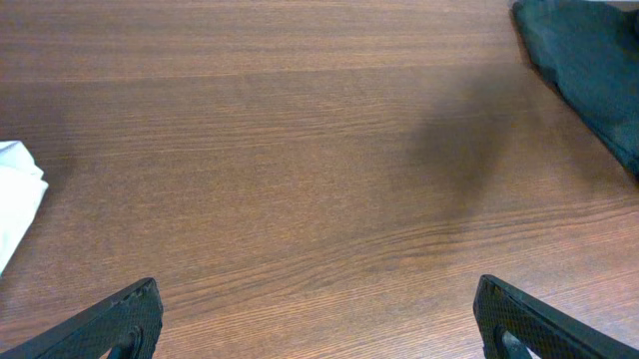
whats the distance to the white cloth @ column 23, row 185 from the gripper fingers
(Unit: inches) Use a full sentence. The distance from the fingertips to the white cloth is 12.5 in.
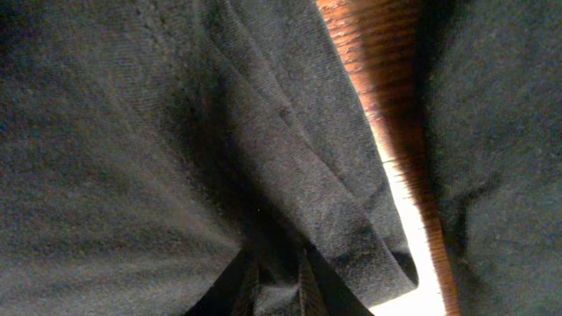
whats the distance to the black garment @ column 488, row 62 from the gripper fingers
(Unit: inches) Use a full sentence. The distance from the fingertips to the black garment @ column 488, row 62 is 3.1 in.
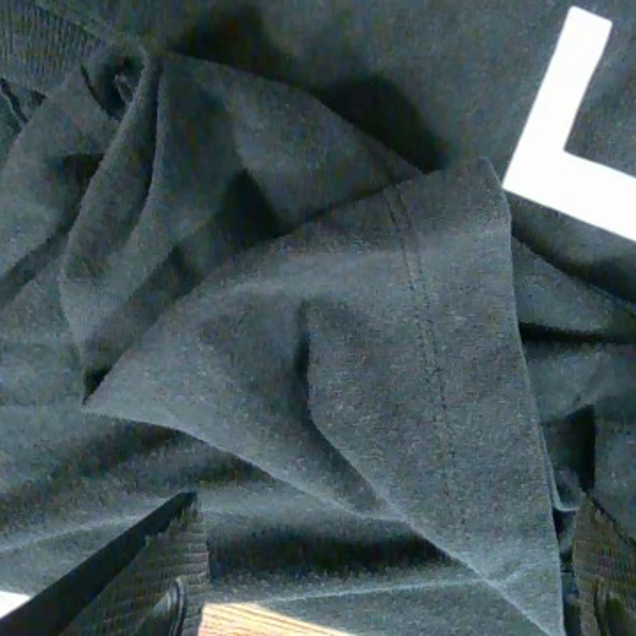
whats the distance to the dark garment @ column 257, row 324 from the gripper fingers
(Unit: inches) Use a full sentence. The distance from the fingertips to the dark garment @ column 257, row 324 is 2.1 in.
